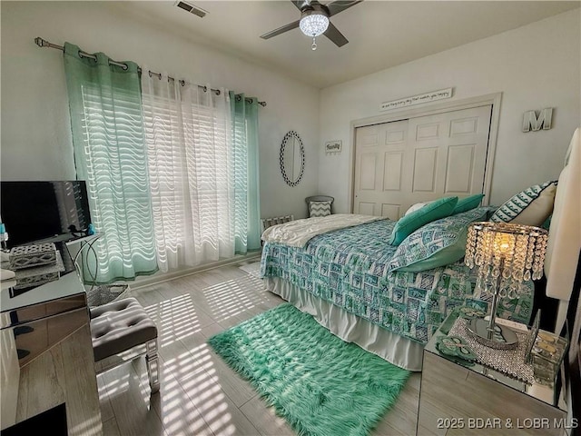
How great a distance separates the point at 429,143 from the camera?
329 cm

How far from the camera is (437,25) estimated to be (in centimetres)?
255

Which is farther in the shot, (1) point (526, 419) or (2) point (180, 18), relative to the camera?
(2) point (180, 18)

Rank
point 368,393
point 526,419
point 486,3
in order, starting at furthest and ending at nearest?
point 486,3 → point 368,393 → point 526,419

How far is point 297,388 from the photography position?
1405 mm

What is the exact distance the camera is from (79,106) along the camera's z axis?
2.14 meters

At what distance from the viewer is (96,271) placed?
7.70 feet

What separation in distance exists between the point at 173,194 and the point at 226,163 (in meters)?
0.77

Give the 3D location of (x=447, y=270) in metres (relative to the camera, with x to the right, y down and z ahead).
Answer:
(0.93, 0.31, 1.44)

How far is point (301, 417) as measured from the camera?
4.06 ft

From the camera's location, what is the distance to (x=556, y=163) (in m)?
2.47

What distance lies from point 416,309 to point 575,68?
9.56ft

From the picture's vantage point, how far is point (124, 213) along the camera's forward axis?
2445 mm

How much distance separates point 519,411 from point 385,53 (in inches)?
142

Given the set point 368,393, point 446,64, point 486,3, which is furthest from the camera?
point 446,64

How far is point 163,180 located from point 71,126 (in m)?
0.86

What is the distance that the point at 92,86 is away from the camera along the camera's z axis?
2211mm

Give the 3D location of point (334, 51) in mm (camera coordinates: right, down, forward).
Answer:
(552, -2088, 3041)

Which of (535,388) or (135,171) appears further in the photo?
(135,171)

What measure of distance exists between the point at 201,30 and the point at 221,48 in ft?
1.30

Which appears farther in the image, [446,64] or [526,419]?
[446,64]

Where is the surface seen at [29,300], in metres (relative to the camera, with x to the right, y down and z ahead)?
(-0.86, 0.27, 0.80)

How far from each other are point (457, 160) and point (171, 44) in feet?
12.0
